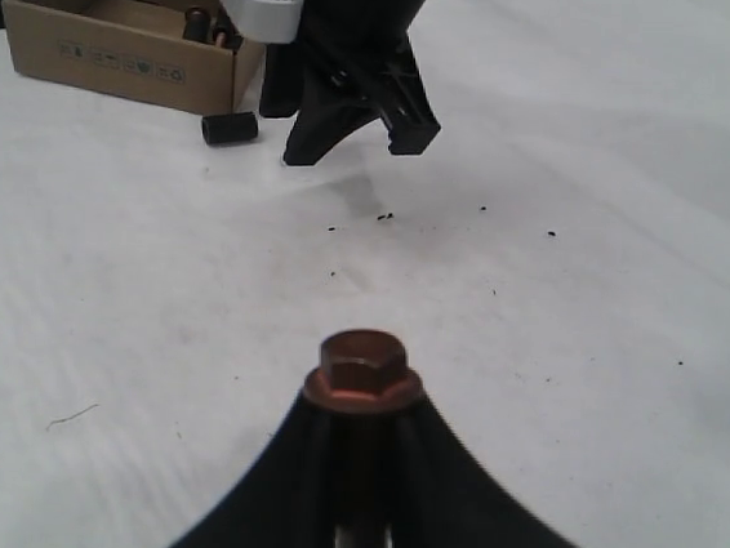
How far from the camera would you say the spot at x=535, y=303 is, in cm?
35 centimetres
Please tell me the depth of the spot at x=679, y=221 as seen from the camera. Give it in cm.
42 centimetres
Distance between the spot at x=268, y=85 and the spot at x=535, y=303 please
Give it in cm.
18 centimetres
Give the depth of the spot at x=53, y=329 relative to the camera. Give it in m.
0.28 metres
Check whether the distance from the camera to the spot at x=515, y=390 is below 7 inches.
no
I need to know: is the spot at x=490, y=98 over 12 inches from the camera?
yes
